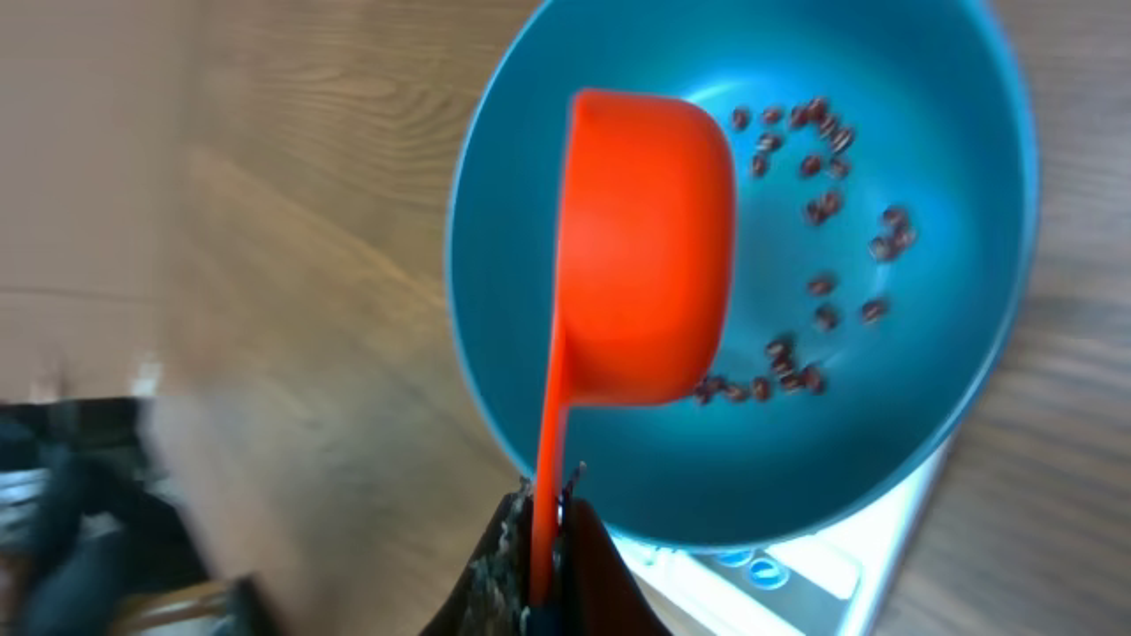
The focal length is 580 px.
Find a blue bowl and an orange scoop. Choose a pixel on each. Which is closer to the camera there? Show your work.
Blue bowl: pixel (720, 476), depth: about 17.3 cm
Orange scoop: pixel (645, 214), depth: about 9.0 cm
Compare the depths: 9.0 < 17.3
Closer to the camera: orange scoop
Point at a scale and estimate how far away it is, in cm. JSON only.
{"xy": [796, 589], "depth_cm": 20.5}
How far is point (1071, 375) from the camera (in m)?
0.17
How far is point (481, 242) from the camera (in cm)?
21.3
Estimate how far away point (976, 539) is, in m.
0.19
